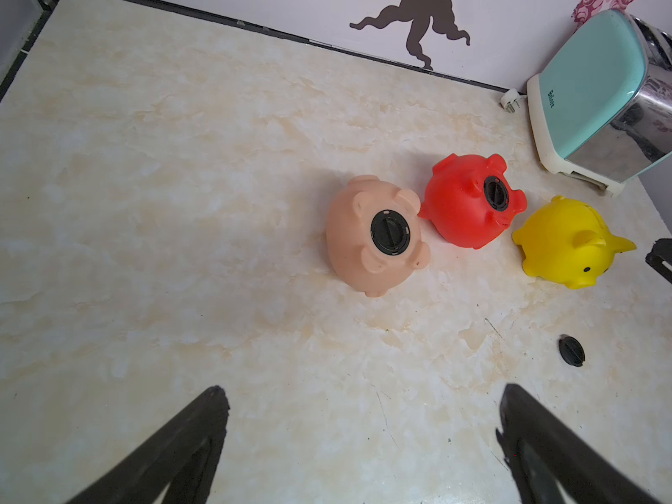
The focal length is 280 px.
Question: If an object sitting exactly at the photo's centre swapped places with the yellow piggy bank, which way would that object move, right or left?
a: left b: right
Answer: b

Question: Which side edge, left or right, could the yellow piggy bank reach with the shorter sideways trip?
a: right b: left
Answer: a

